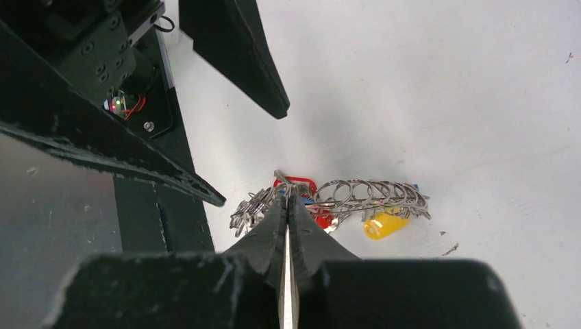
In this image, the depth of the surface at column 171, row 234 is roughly 0.364 metres.
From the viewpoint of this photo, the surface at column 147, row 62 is 0.429 metres away.
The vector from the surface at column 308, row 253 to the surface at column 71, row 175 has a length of 0.492 metres.
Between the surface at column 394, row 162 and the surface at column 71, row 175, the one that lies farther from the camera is the surface at column 71, row 175.
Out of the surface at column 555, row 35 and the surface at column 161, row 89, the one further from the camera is the surface at column 161, row 89.
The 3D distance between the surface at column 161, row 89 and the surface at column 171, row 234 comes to 0.205 metres.
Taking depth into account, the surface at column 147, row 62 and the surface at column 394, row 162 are 0.371 metres apart.
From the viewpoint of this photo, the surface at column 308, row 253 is 0.078 metres away.
